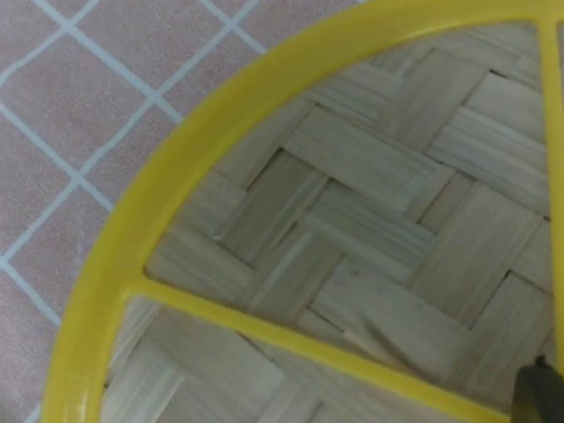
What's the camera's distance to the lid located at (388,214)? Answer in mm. 148 millimetres.
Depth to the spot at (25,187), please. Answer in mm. 262 millimetres.
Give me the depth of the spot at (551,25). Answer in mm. 157 millimetres.
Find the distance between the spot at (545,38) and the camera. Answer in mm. 156 millimetres.
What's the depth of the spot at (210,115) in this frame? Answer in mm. 167 millimetres.
